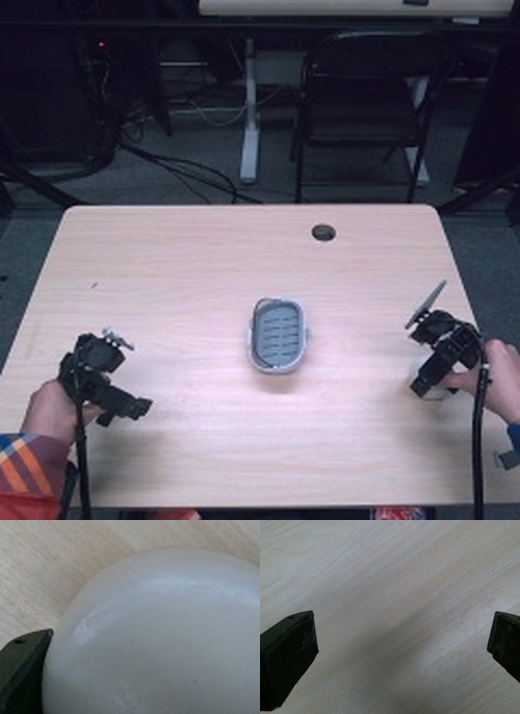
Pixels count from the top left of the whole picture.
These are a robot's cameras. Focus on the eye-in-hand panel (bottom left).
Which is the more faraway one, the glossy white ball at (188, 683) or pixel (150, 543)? pixel (150, 543)
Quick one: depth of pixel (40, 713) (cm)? 8.5 cm
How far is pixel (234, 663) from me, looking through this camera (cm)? 7.1 cm
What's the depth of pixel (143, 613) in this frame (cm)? 7.1 cm
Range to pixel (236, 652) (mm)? 70 mm
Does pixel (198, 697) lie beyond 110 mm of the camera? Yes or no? no
